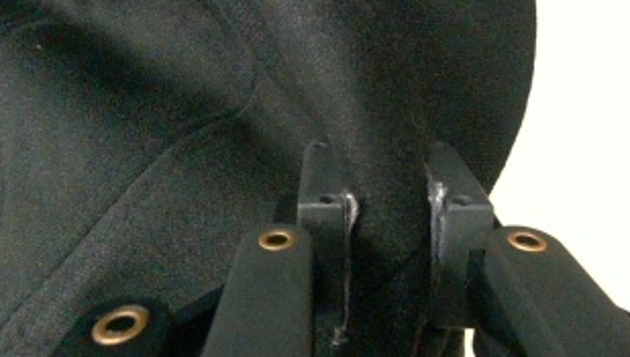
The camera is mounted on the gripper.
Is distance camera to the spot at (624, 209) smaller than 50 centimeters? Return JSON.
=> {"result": true}
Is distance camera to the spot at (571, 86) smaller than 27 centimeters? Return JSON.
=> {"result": false}
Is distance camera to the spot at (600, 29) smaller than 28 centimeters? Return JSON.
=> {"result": false}
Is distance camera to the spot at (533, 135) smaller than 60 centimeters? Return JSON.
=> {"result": true}
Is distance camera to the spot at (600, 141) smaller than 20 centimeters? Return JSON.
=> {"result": false}
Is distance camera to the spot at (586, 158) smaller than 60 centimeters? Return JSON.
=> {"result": true}
